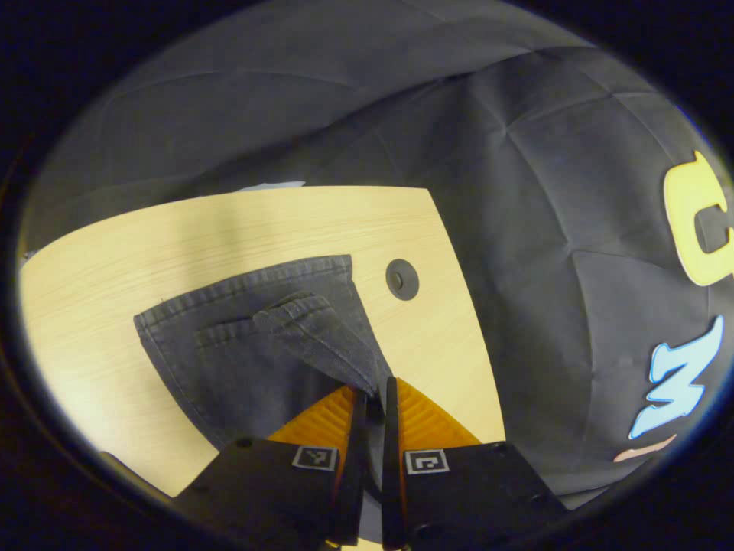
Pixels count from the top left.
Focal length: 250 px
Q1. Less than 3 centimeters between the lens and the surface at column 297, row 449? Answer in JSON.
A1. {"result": false}

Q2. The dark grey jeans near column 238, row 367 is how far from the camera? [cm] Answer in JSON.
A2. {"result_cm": 17.7}

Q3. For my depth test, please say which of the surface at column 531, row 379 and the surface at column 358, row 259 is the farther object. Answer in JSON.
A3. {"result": "surface at column 531, row 379"}

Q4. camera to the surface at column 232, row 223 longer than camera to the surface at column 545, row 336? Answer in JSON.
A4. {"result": false}

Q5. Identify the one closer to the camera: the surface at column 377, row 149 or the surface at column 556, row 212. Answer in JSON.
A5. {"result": "surface at column 556, row 212"}

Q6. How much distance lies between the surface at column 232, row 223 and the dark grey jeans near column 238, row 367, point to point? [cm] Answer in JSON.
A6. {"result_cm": 16.1}

